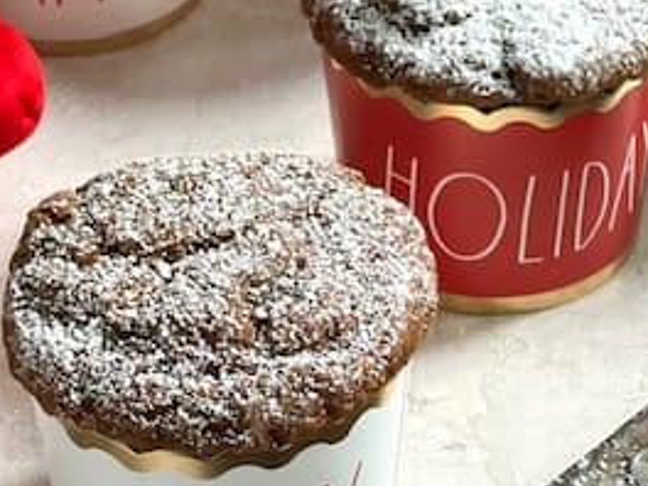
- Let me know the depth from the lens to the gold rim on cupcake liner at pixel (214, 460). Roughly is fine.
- 62 cm
